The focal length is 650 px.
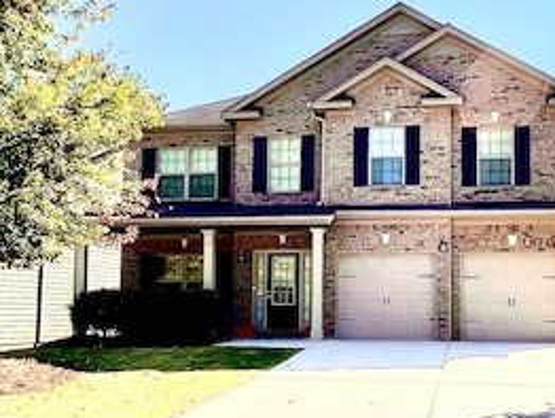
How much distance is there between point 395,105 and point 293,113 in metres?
3.42

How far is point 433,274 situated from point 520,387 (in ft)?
25.8

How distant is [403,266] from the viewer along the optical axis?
61.4ft

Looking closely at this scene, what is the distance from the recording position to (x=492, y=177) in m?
18.9

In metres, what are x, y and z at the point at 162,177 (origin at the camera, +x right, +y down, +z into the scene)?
(-3.69, -0.98, 22.74)

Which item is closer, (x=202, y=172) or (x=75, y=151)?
(x=75, y=151)

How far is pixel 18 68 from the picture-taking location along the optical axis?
39.5 feet

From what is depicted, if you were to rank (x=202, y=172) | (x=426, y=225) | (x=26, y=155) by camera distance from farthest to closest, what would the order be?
(x=202, y=172), (x=426, y=225), (x=26, y=155)

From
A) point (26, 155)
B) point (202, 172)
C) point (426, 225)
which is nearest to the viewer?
point (26, 155)

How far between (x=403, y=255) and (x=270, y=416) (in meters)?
10.5

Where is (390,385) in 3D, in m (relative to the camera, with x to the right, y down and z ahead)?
(2.03, 3.12, 11.13)

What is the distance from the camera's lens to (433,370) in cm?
1261

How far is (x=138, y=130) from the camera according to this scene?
14112 millimetres

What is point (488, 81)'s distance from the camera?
64.2ft

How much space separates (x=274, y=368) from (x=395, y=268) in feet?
21.7

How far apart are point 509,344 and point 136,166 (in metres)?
13.6

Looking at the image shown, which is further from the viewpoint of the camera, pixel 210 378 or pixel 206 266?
pixel 206 266

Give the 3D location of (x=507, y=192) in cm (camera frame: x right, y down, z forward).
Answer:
(687, -50, 1867)

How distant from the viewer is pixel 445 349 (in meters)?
16.0

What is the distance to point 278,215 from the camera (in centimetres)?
1923

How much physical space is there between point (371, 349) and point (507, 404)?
696 cm

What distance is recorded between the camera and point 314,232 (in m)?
18.4

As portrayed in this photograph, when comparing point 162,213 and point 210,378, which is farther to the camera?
point 162,213
